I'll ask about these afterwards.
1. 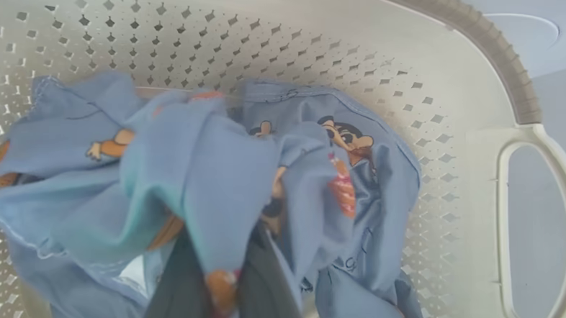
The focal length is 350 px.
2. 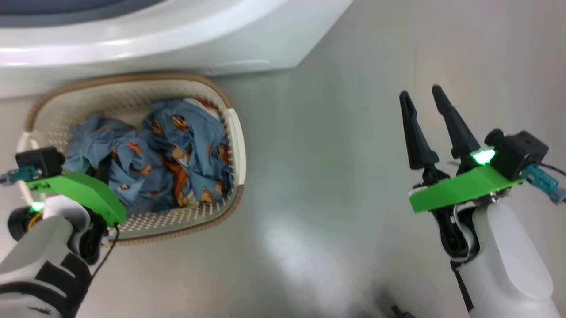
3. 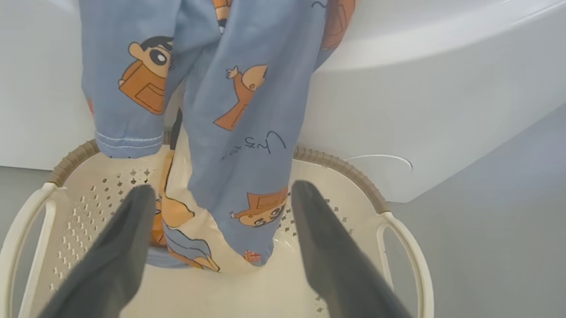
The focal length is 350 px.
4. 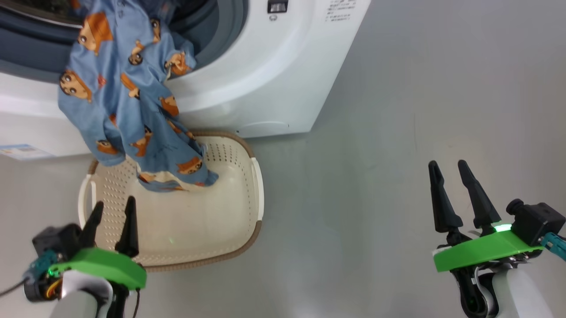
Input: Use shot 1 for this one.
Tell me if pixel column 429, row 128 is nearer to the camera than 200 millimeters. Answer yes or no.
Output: no
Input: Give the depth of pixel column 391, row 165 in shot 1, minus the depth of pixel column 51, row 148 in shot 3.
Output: -79 millimeters
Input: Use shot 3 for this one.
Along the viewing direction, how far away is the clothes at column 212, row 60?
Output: 175 millimeters
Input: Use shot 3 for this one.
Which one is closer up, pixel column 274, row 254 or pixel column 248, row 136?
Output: pixel column 248, row 136
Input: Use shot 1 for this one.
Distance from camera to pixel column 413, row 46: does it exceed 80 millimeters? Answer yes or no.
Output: yes
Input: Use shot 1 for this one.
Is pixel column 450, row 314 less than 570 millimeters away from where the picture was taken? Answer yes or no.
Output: yes
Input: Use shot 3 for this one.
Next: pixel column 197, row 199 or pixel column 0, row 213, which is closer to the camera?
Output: pixel column 197, row 199
